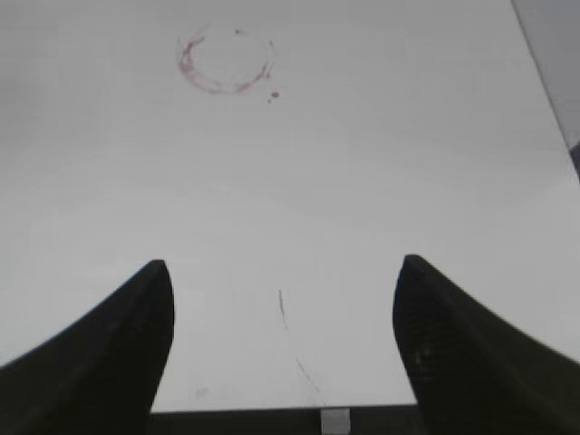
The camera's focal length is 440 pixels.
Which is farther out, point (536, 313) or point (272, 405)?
point (536, 313)
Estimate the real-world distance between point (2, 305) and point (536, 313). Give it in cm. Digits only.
38
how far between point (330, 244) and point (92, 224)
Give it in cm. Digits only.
18
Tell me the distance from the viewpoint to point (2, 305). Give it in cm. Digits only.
30
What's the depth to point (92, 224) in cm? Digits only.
33
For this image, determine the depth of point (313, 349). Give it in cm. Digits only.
30
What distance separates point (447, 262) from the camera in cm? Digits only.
34
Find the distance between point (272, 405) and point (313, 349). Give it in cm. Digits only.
4
